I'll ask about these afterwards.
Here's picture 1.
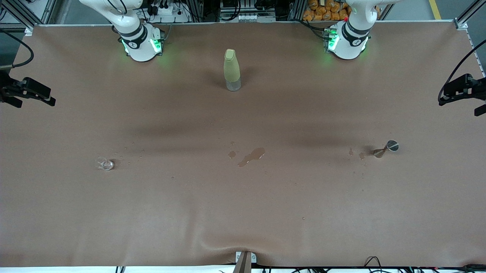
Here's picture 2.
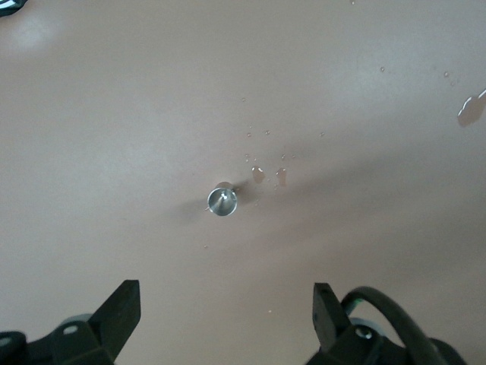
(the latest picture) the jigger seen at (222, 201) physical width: 0.05m
